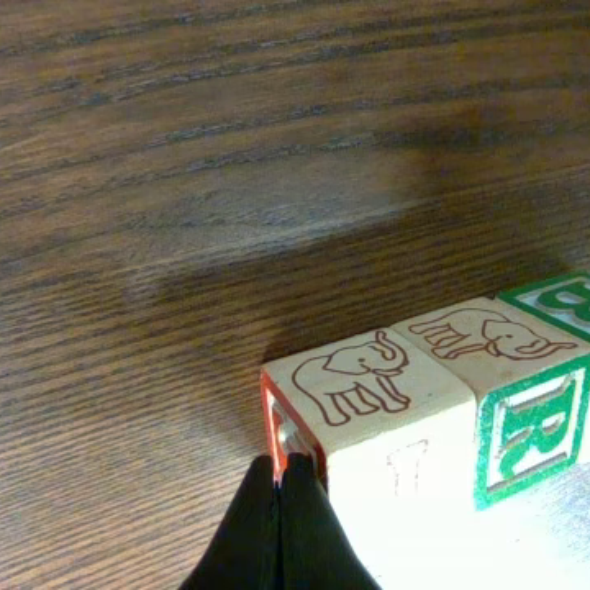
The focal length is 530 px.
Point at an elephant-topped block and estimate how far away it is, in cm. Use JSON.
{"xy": [369, 408], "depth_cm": 9.4}
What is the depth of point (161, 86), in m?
0.085
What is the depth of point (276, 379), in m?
0.104
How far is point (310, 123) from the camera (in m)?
0.097
